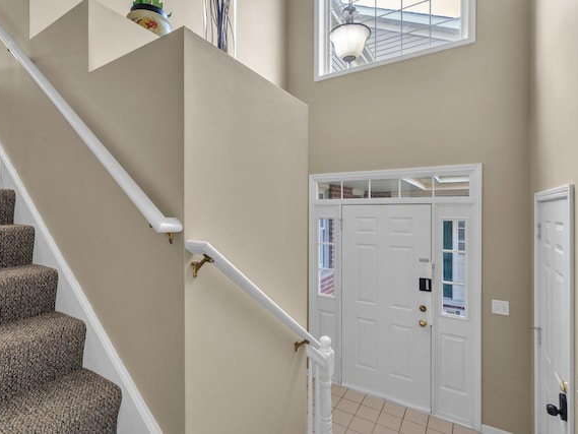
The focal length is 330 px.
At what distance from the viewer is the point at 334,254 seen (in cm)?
348

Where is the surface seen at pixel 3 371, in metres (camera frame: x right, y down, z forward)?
(-0.90, 0.48, 1.03)

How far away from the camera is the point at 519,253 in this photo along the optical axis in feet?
8.64

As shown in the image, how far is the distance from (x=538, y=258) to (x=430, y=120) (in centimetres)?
138

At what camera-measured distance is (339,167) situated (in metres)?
3.38

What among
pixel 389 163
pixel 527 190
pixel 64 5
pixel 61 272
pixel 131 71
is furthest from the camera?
pixel 389 163

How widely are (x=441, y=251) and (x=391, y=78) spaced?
1.64 meters

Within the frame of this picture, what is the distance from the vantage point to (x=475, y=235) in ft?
9.14

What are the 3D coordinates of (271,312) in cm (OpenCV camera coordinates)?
(-7, 36, 124)

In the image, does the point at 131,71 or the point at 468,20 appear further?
the point at 468,20

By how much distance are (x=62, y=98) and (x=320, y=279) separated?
2843 mm

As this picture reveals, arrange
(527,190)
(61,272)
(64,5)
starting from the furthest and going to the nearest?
(527,190)
(64,5)
(61,272)

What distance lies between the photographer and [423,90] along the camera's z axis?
9.79ft

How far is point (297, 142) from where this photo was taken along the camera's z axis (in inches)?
63.4

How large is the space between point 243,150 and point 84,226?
2.29ft

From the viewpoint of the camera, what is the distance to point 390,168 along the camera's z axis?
3116 millimetres

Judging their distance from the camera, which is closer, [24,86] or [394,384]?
[24,86]

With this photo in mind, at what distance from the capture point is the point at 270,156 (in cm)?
144

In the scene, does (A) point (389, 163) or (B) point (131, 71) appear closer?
(B) point (131, 71)

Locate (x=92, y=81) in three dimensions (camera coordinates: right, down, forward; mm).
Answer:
(-758, -522, 1271)

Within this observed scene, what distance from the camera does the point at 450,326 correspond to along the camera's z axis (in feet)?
9.52

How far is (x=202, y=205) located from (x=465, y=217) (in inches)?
98.7

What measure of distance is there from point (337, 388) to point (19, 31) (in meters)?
3.66
